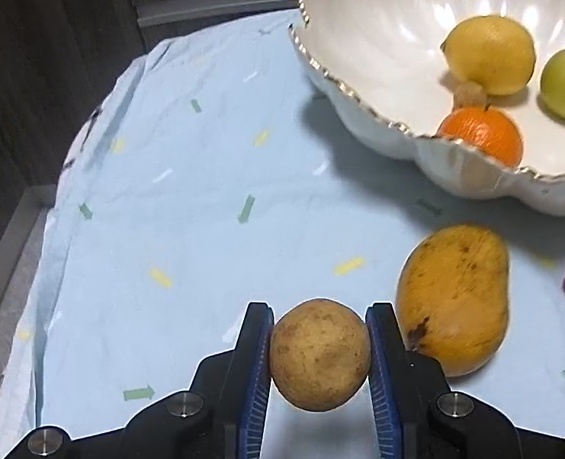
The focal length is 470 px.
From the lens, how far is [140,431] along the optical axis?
2.77 inches

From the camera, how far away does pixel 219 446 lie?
7.2cm

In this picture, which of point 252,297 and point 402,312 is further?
point 252,297

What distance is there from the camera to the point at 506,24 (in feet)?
0.83

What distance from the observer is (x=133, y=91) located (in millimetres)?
341

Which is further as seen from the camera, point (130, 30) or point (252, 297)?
point (130, 30)

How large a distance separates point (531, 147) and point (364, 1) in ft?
0.55

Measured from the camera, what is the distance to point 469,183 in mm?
195

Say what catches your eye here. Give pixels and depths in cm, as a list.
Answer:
- worktop (187,168): 28.1 cm
- white bowl (386,16): 33.1 cm

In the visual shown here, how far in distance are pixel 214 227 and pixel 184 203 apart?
2.7 centimetres

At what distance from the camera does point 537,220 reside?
0.23 meters

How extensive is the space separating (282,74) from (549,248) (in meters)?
0.23

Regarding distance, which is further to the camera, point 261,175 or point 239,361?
point 261,175

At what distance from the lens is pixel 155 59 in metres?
0.38

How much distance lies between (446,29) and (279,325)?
12.80 inches

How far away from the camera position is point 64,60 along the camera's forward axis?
68.9 centimetres

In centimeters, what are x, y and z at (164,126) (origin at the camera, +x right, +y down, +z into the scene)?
(-8.2, -7.0, 31.2)

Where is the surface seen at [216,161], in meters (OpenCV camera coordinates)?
(-0.040, -0.041, 0.283)
